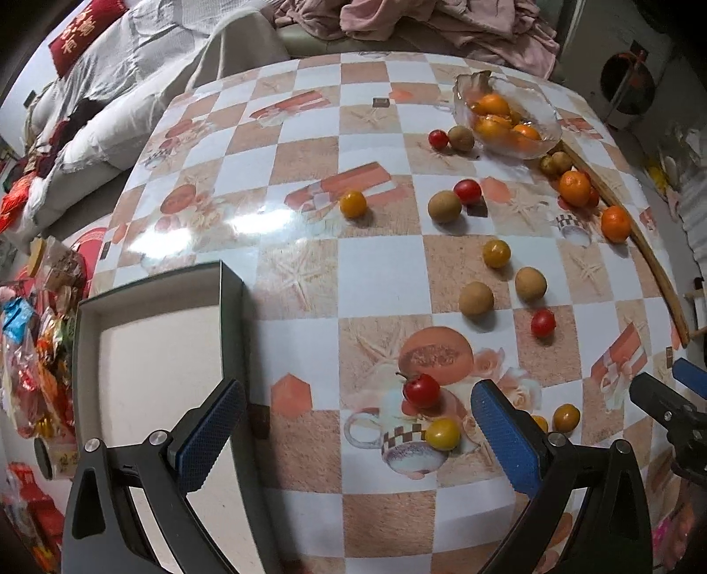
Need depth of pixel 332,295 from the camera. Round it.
20 centimetres

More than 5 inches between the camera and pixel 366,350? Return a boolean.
true

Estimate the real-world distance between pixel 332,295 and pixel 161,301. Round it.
16 centimetres

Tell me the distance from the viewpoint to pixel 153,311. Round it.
20 centimetres

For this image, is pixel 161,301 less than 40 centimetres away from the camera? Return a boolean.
true

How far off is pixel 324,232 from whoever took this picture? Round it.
21 centimetres

